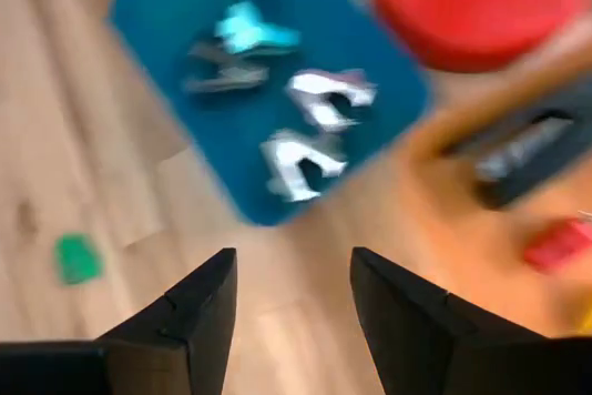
How far back from the lens is the black stapler at <540, 139>? Use a full sentence. The camera sees the black stapler at <540, 139> at a depth of 21.1 cm.
left or right for the black stapler at <540, 139>
Use a full sentence. Relative to my fingers, the black stapler at <540, 139> is on my right.
